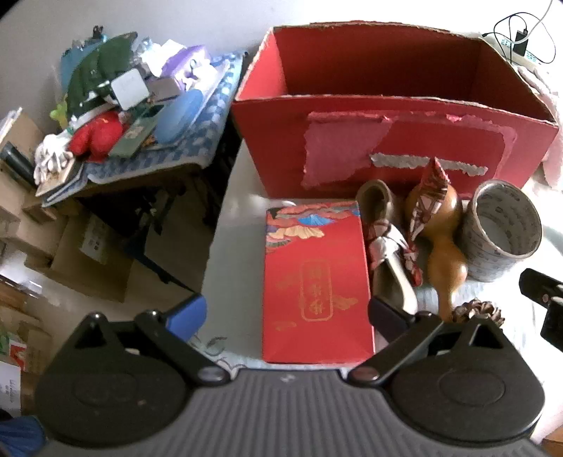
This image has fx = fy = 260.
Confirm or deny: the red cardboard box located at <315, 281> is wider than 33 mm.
yes

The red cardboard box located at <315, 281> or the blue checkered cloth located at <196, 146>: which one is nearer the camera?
The red cardboard box is the nearer one.

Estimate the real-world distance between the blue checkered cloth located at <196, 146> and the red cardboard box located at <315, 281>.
About 30.4 cm.

